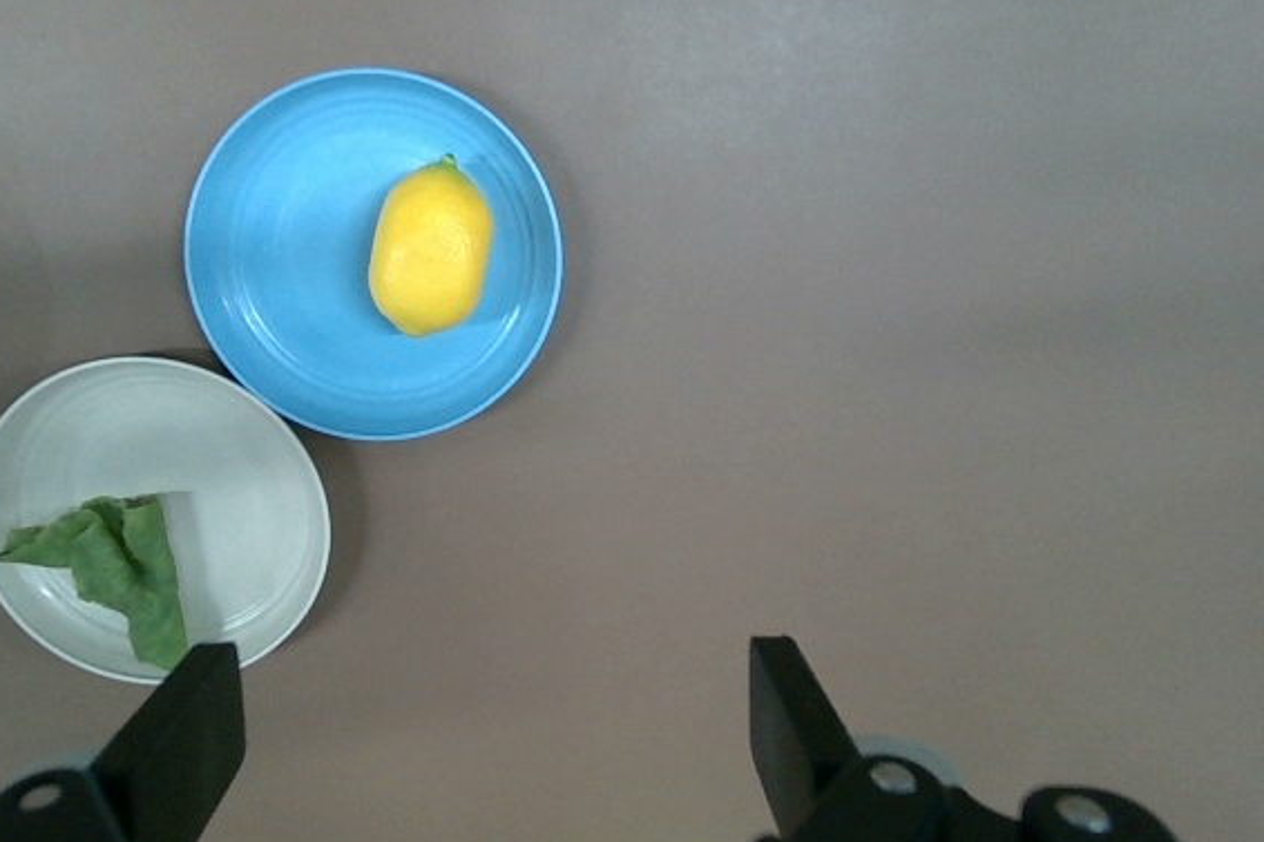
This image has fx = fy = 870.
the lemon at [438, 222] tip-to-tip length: 9.5 cm
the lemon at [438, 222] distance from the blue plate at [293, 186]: 10.0 cm
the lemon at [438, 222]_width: 5.5 cm
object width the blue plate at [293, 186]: 19.8 cm
